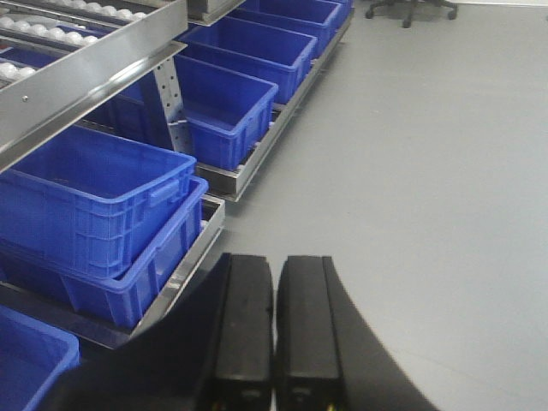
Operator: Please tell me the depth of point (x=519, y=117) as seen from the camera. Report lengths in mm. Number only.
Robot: 1887
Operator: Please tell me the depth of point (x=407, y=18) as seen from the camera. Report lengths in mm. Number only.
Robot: 3155
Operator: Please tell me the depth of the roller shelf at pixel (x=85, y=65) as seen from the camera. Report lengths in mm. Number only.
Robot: 687
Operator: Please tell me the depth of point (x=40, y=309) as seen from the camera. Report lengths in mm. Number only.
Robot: 899
